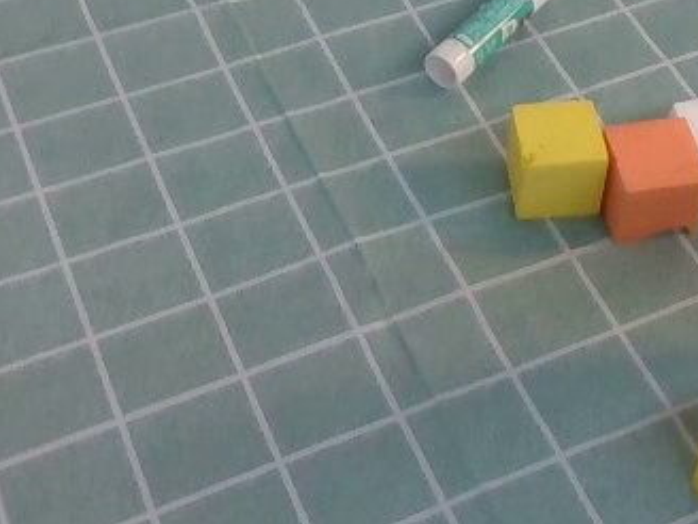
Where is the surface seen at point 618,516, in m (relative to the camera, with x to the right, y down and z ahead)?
(0.095, 0.090, 0.457)

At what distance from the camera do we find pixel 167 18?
1.995 feet

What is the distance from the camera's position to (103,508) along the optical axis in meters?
0.464

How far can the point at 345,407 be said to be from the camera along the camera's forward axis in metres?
0.484

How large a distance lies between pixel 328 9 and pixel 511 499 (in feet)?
0.857

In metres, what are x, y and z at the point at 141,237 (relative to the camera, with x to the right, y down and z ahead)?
(-0.084, -0.010, 0.533)

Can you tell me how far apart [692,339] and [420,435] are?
0.114 meters

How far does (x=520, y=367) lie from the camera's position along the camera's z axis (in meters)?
0.492

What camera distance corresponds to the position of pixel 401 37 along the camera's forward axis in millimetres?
599

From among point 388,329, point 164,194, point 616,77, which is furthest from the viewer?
point 616,77

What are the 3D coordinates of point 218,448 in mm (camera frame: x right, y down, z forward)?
(-47, 67, 476)

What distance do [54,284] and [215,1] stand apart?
17.1cm

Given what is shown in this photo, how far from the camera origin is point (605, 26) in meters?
0.604

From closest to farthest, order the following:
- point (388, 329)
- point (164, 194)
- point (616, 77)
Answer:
1. point (388, 329)
2. point (164, 194)
3. point (616, 77)

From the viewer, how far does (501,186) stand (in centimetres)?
54.4

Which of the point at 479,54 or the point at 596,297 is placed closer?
the point at 596,297

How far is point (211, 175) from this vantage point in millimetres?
551

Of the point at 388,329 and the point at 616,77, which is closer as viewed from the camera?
the point at 388,329

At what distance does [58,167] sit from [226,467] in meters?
0.162

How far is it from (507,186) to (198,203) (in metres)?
0.130

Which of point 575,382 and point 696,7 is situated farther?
point 696,7

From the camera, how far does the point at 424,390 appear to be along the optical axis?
19.20 inches

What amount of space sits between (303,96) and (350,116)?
0.024 meters
